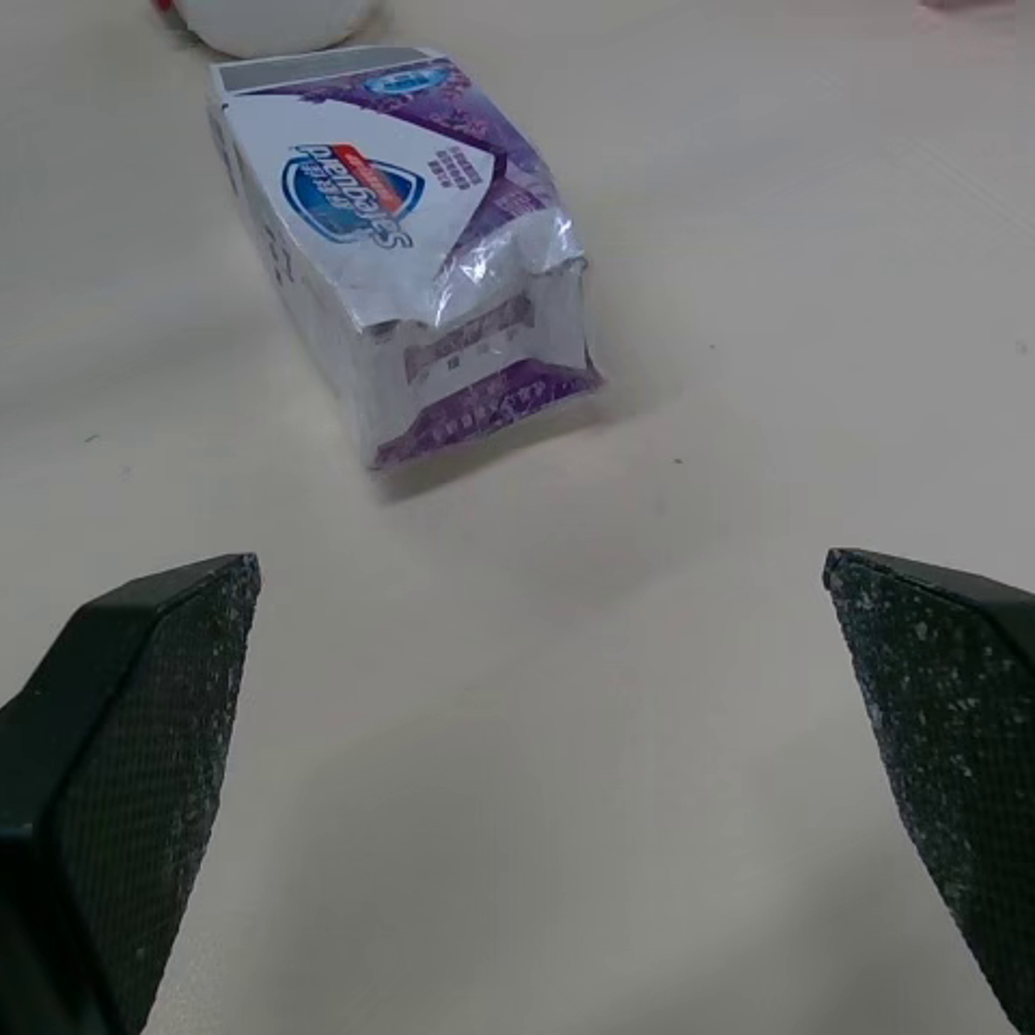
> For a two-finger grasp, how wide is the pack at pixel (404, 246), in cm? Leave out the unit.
6
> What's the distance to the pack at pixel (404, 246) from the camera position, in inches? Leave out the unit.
6
